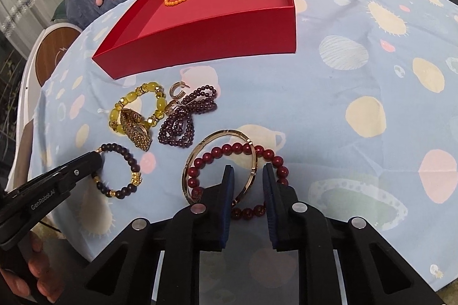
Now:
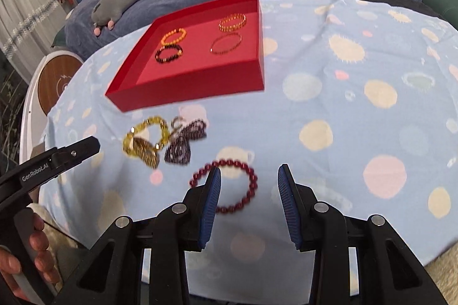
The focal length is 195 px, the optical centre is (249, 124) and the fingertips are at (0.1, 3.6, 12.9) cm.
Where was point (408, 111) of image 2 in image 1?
[455, 99]
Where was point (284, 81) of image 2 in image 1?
[320, 44]
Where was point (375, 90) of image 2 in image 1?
[423, 70]
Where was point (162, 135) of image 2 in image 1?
[157, 106]
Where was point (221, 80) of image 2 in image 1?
[241, 34]
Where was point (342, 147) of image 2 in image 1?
[397, 135]
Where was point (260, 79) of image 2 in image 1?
[294, 35]
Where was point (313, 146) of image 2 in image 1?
[363, 130]
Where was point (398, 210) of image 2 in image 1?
[448, 217]
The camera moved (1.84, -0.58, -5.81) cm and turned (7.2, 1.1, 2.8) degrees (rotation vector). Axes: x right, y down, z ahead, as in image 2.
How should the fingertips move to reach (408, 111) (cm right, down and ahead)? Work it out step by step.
Same point in image 1: (455, 99)
Lens distortion: too large to triangulate
Depth by eye ≈ 17.4 cm
Right of the camera ≈ 19.0 cm
Down from the camera ≈ -1.5 cm
From the fingertips = (right, down, depth) - fingertips = (19.0, -1.5, 17.4) - (0.1, 3.6, 12.9) = (18.9, -5.1, 4.5) cm
Would closing now pinch that exact spot? no
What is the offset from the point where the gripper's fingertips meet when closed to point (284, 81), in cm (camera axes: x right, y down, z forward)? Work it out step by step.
Same point in image 1: (320, 44)
Lens distortion: too large to triangulate
Depth by eye ≈ 23.4 cm
Right of the camera ≈ 4.3 cm
Down from the camera ≈ -5.3 cm
From the fingertips = (right, down, depth) - fingertips = (4.3, -5.3, 23.4) - (0.1, 3.6, 12.9) = (4.2, -8.9, 10.5) cm
Would closing now pinch that exact spot? no
